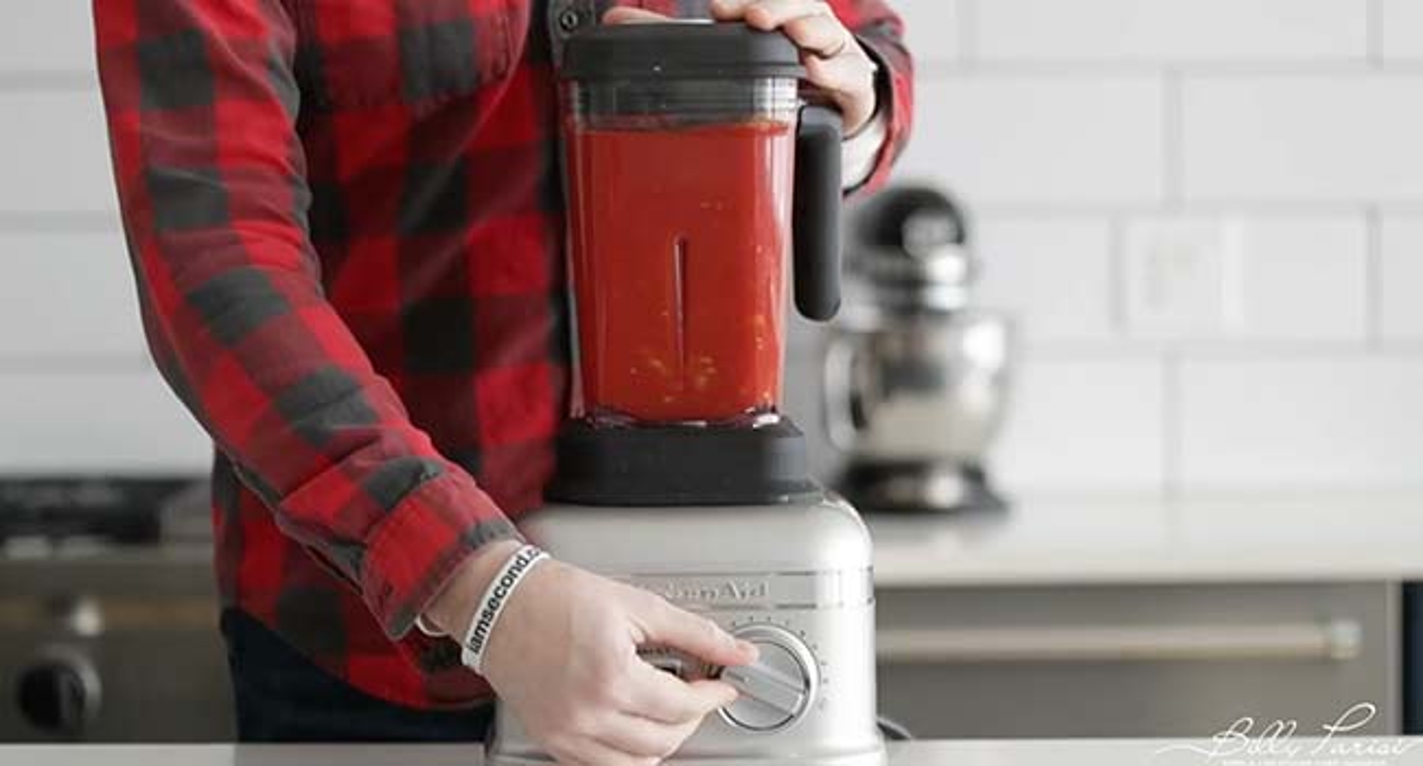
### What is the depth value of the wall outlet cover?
3.77 meters

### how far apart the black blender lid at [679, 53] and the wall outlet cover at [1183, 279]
1.76 meters

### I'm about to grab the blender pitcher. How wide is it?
0.15 meters

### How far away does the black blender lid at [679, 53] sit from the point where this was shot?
2.09 meters

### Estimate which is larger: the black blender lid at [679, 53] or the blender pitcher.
the blender pitcher

